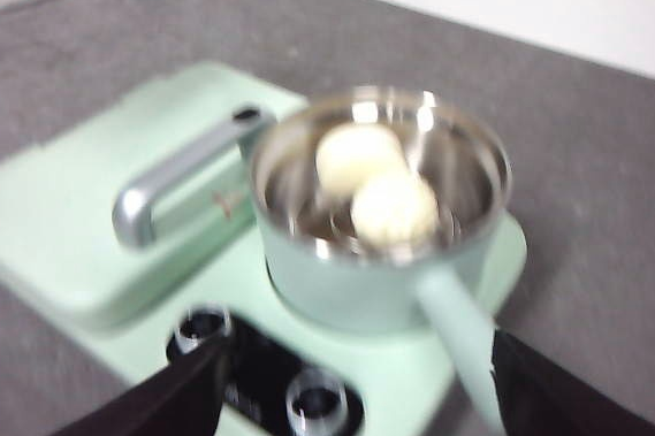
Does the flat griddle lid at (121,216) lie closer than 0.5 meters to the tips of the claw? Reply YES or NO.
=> YES
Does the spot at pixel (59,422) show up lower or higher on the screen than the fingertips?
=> lower
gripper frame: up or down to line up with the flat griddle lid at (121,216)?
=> down
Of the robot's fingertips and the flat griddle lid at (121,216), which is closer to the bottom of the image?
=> the robot's fingertips
